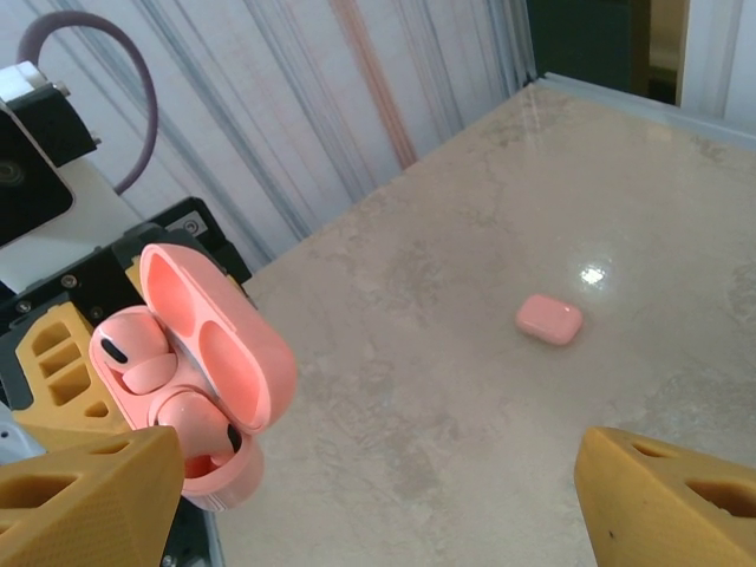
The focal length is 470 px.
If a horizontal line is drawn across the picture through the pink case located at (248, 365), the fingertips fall below it.
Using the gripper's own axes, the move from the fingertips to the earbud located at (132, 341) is 6.1cm to the left, 0.8cm up and 2.6cm forward.
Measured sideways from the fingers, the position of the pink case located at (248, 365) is 2.9cm to the left.
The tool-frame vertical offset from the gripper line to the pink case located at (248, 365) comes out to 0.9cm up.
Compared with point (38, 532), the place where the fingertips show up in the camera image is higher.
